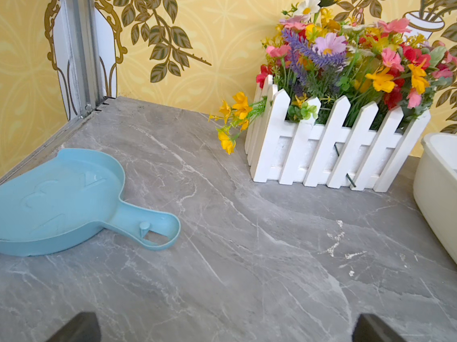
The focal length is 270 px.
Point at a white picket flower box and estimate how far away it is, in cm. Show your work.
Pixel: (290, 151)
Opposite edges: (325, 184), (344, 97)
Apparent size = sqrt((344 - 325)**2 + (184 - 97)**2) = 89 px
Real size ~ 11.8 cm
Depth = focal length * real size / apparent size = 270 * 11.8 / 89 = 35.8 cm
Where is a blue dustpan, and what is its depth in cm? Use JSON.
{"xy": [34, 217], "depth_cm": 26.2}
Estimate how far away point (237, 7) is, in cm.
43.7
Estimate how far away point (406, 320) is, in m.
0.24
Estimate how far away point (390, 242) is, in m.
0.31
